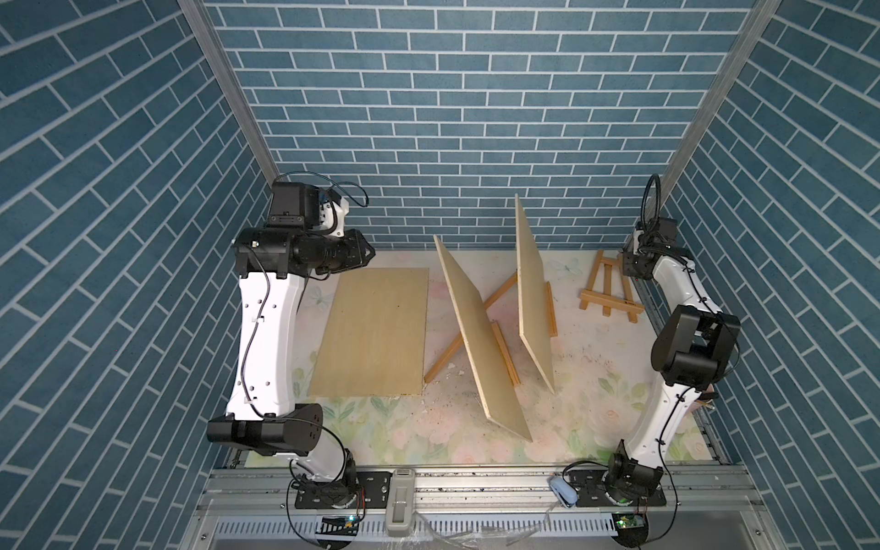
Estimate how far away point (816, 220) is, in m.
0.620
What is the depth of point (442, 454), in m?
0.807
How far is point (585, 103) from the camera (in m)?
0.867
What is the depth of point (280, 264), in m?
0.424
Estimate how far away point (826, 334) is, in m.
0.604
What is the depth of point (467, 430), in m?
0.843
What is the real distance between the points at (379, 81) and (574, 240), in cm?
82.4
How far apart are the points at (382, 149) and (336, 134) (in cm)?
12.6
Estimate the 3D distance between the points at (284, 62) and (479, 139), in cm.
50.7
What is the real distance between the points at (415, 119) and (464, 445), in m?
0.843
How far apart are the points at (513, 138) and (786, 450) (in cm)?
93.6
